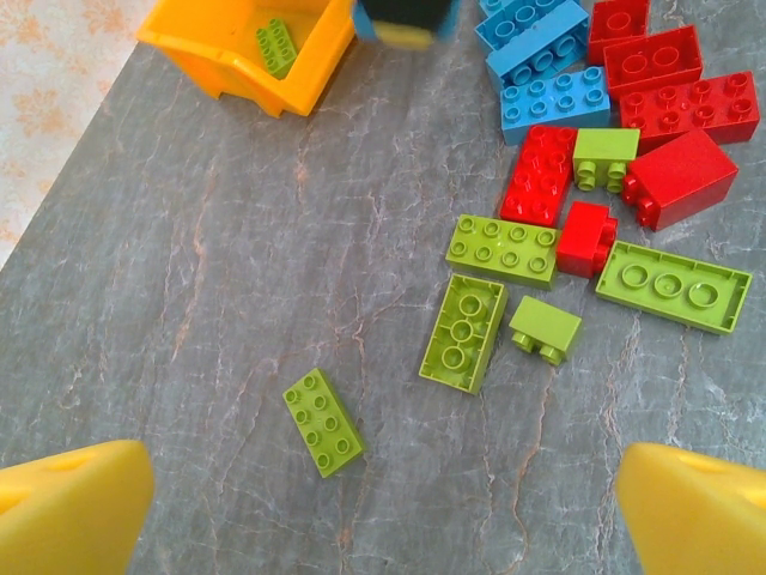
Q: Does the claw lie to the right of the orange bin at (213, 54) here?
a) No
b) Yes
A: b
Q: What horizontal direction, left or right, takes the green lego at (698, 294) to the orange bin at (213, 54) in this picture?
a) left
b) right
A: a
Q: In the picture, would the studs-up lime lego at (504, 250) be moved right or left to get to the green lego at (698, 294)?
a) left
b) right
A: b
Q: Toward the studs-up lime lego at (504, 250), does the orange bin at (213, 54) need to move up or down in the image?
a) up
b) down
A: b
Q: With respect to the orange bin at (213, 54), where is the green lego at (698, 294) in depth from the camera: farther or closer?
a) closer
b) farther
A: a
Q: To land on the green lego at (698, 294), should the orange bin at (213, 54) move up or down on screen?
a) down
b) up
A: a
